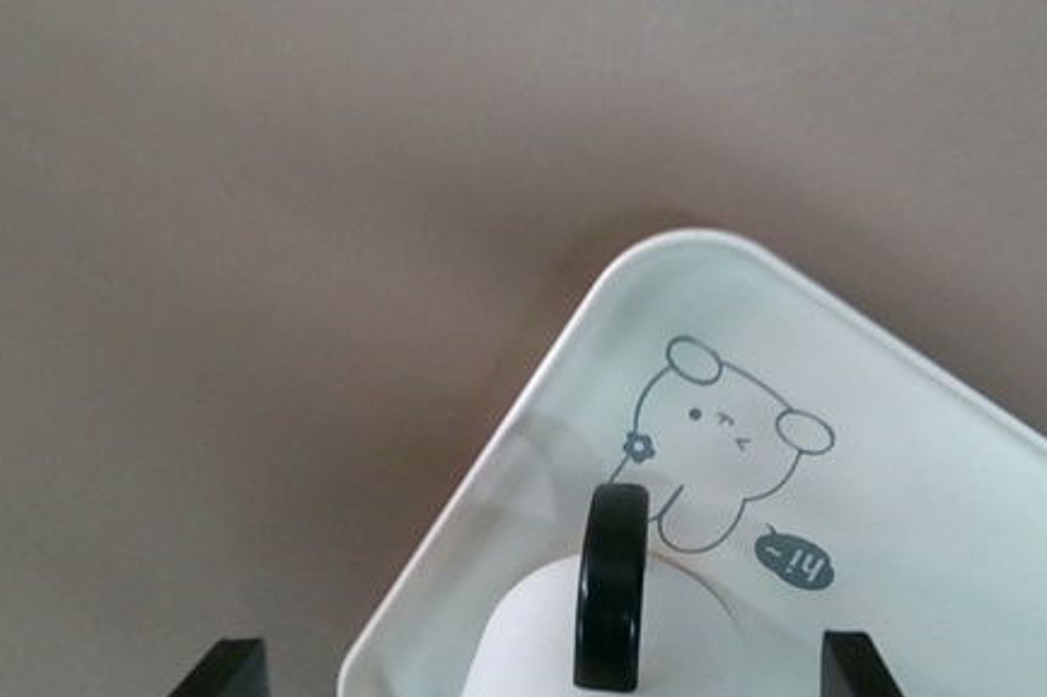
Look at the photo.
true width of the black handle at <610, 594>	16 millimetres
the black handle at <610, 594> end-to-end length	53 millimetres
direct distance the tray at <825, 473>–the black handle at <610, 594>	93 millimetres
